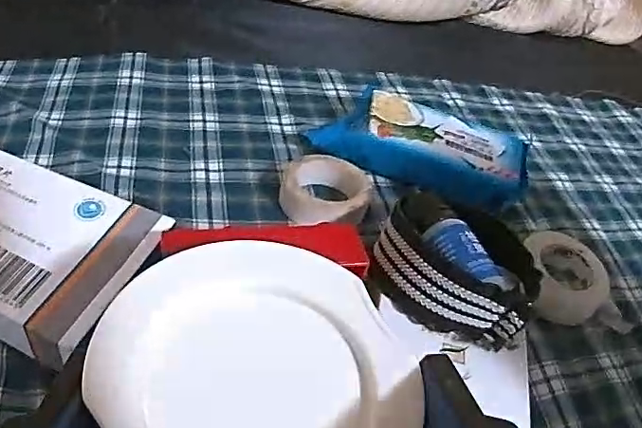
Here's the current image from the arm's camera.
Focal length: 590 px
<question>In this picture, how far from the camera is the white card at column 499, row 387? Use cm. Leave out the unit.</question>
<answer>16.9</answer>
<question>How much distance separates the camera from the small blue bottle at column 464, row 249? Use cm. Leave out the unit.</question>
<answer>18.7</answer>
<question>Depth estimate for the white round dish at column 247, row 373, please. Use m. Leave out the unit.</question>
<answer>0.102</answer>
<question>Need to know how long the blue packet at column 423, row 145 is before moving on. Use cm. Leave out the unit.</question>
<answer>9.4</answer>
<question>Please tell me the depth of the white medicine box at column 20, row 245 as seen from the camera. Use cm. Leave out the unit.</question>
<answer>18.1</answer>
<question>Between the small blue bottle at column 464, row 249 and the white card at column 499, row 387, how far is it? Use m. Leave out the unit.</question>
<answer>0.048</answer>
